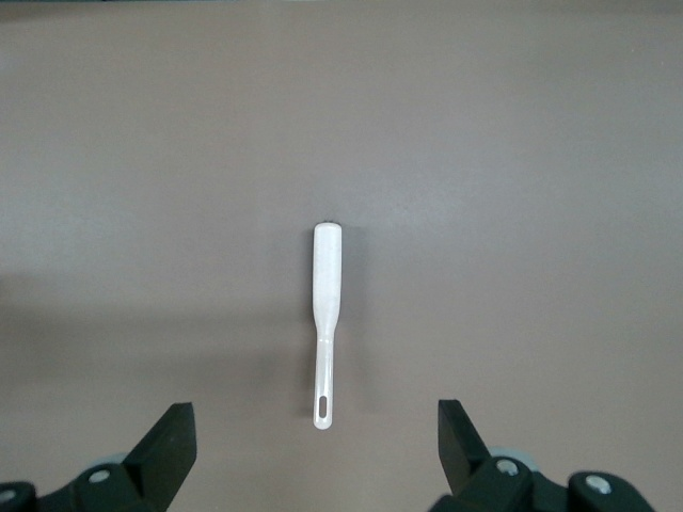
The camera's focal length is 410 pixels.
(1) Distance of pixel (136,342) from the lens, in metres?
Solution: Approximately 0.621 m.
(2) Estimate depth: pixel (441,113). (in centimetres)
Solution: The depth is 61.2 cm.
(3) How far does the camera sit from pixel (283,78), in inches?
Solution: Maybe 24.0 in.
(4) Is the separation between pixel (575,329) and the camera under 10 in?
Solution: No
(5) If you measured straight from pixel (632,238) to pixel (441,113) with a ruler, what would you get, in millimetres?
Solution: Approximately 347 mm.
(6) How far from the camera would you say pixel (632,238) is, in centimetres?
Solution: It's roughly 62.1 cm from the lens.
